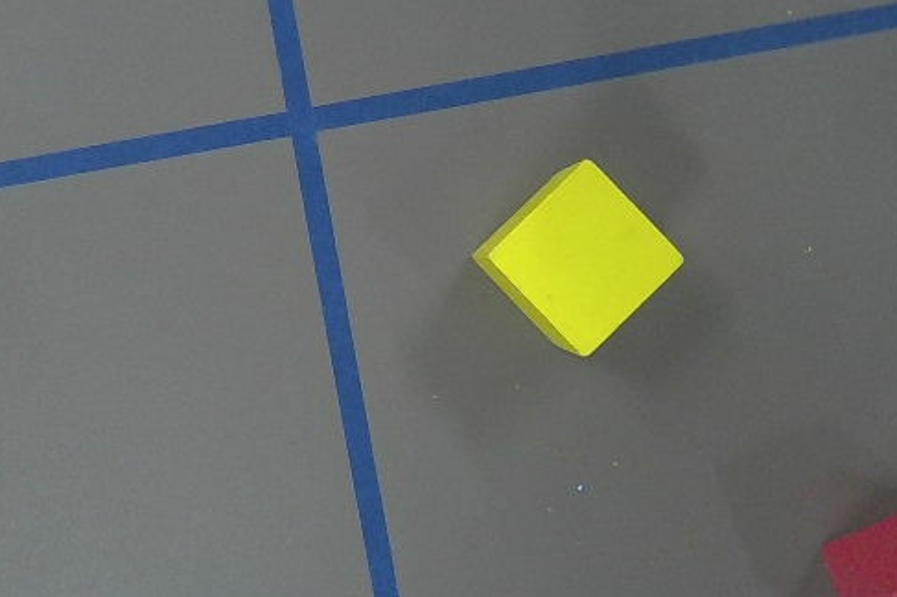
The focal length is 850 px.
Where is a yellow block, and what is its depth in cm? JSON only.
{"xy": [577, 257], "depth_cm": 29.3}
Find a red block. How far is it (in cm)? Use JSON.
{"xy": [896, 570], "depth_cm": 31.0}
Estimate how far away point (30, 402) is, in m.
0.341
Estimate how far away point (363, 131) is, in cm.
34.1
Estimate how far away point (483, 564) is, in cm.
34.5
